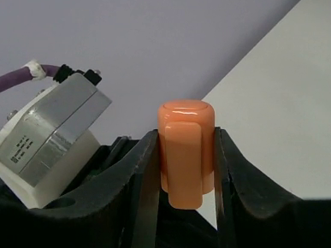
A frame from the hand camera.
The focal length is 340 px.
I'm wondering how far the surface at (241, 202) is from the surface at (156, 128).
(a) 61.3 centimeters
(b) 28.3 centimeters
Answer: a
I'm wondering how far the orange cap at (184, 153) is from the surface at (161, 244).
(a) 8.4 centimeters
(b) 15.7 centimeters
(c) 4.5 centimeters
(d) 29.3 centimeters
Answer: a
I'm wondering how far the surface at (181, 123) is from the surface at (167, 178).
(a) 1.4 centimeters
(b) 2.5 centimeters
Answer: b
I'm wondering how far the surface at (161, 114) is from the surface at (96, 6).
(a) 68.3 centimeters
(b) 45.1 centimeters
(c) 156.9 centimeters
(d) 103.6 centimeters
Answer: b
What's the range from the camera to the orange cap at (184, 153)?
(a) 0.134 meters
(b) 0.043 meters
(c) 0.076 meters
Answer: a
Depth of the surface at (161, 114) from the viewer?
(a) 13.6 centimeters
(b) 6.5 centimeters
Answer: a
